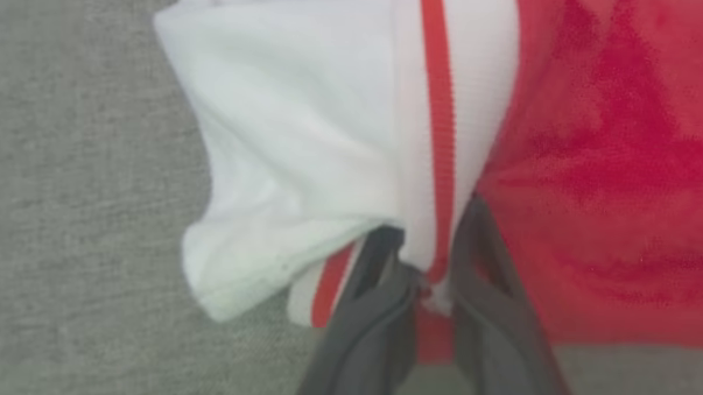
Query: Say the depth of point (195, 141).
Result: Around 15 cm
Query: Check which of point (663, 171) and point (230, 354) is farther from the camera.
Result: Point (230, 354)
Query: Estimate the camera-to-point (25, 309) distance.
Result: Around 14 cm
